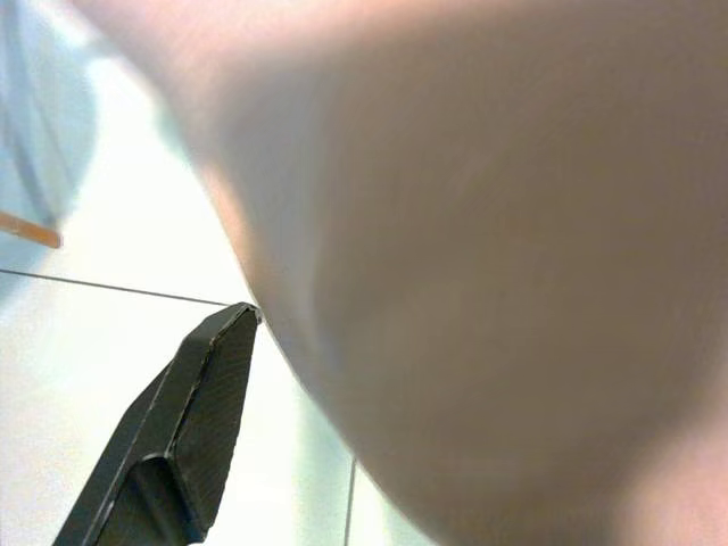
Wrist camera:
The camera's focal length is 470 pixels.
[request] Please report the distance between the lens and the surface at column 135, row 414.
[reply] about 3.5 in
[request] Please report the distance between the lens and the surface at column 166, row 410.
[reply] about 2.8 in
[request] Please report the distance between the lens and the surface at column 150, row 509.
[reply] about 3.0 in
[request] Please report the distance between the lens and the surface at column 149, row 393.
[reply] about 3.7 in
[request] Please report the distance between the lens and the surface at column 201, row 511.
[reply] about 3.3 in
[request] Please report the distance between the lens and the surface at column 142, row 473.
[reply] about 2.7 in
